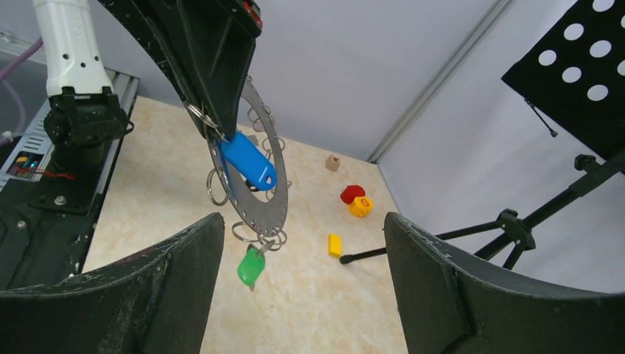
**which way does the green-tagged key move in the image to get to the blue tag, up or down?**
Up.

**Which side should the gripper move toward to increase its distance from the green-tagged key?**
Right.

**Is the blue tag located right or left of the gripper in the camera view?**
Left.

